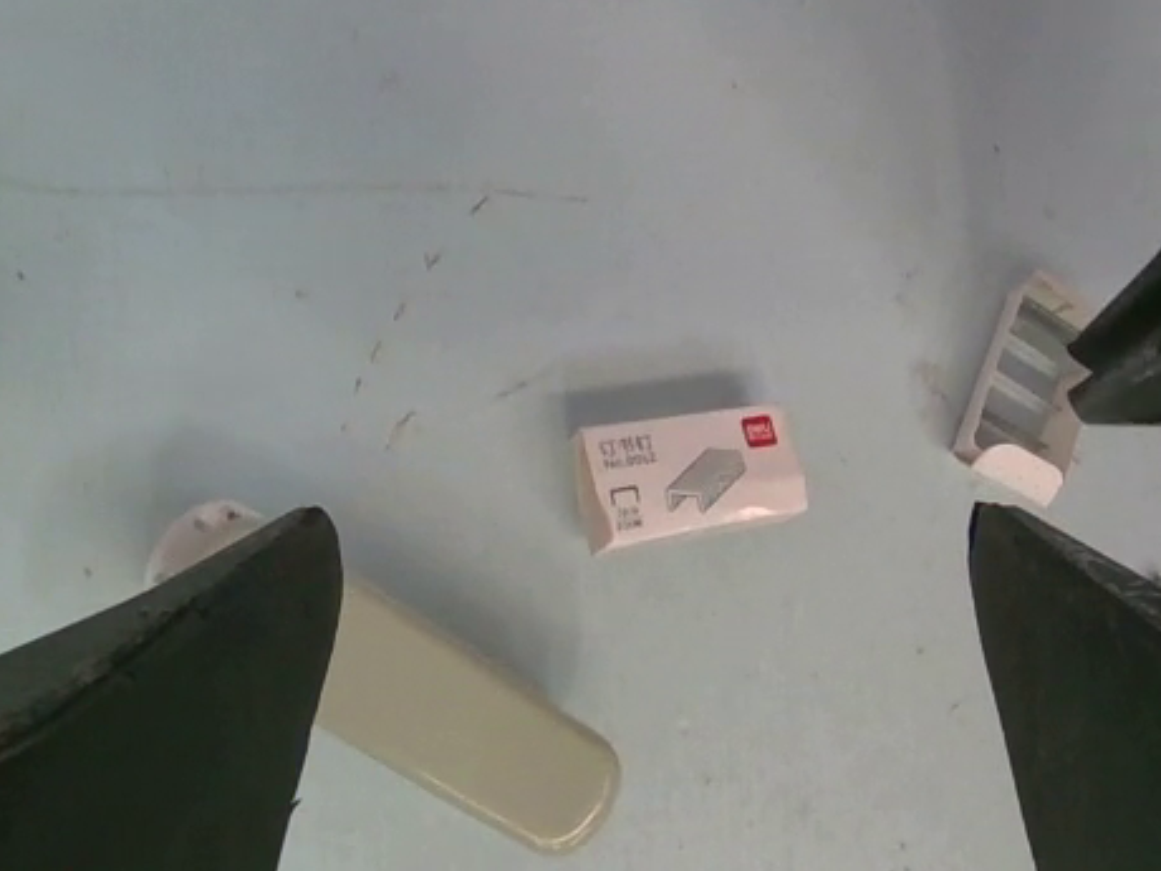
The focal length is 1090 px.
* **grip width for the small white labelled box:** 2.9 centimetres
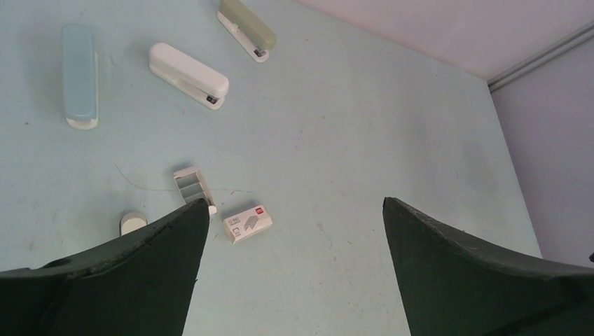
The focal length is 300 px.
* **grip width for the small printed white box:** 3.1 centimetres
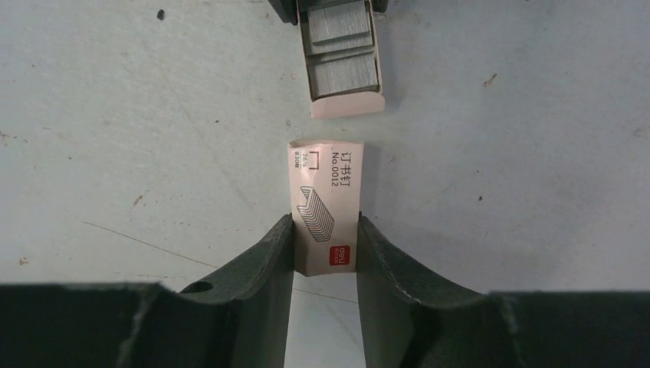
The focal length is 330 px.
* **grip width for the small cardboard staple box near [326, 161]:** 2.6 centimetres
